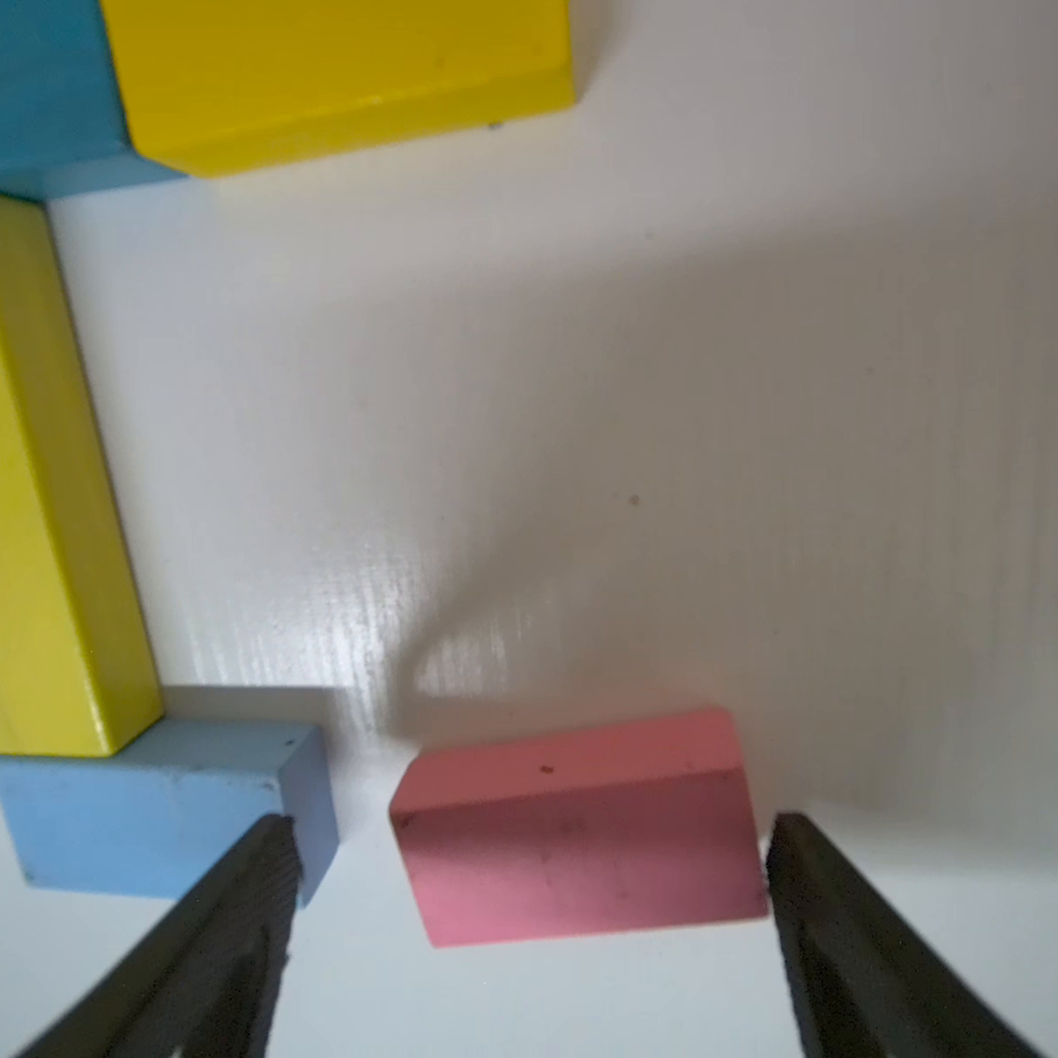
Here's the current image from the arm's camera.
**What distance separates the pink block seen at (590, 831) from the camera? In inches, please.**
~3.7 in.

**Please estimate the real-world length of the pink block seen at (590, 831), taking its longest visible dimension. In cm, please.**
~5.6 cm.

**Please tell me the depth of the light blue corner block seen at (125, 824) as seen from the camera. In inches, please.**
~4.4 in.

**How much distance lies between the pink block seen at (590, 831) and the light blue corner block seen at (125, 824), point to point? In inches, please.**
~3.4 in.

